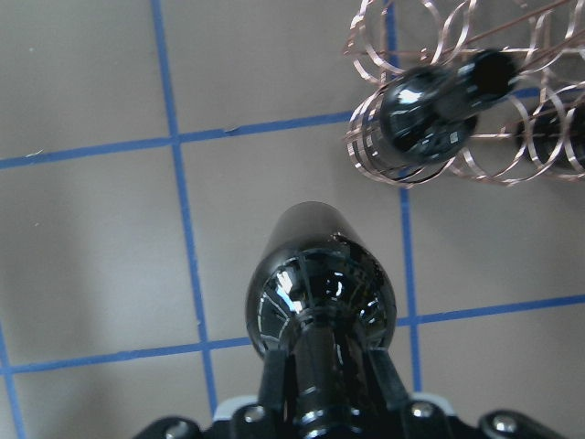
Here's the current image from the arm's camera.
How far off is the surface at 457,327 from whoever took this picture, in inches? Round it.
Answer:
19 in
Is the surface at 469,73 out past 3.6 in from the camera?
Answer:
Yes
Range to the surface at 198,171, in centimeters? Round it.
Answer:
47 cm
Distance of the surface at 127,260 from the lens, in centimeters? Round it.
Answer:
48 cm
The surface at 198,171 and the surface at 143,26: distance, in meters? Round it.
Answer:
0.16 m
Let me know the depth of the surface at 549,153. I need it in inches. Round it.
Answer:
16 in
